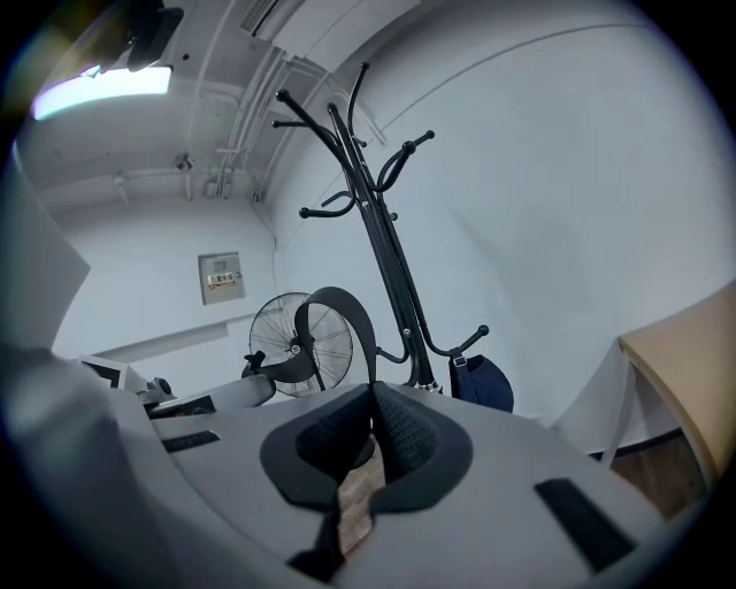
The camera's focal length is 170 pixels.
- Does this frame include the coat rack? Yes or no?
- Yes
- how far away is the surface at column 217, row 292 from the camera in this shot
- About 167.8 cm
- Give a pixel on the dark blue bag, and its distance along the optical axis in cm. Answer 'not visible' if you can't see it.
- column 484, row 383, 26.2 cm
